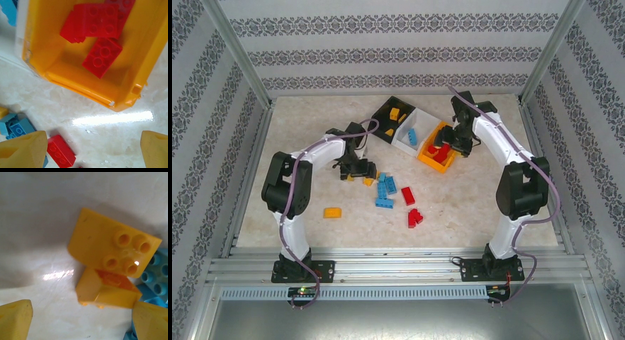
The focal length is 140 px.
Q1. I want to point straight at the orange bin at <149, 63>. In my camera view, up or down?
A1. up

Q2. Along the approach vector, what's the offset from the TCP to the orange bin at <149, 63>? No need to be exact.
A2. roughly 4 cm

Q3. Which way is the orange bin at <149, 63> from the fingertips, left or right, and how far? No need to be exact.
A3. 5 cm right

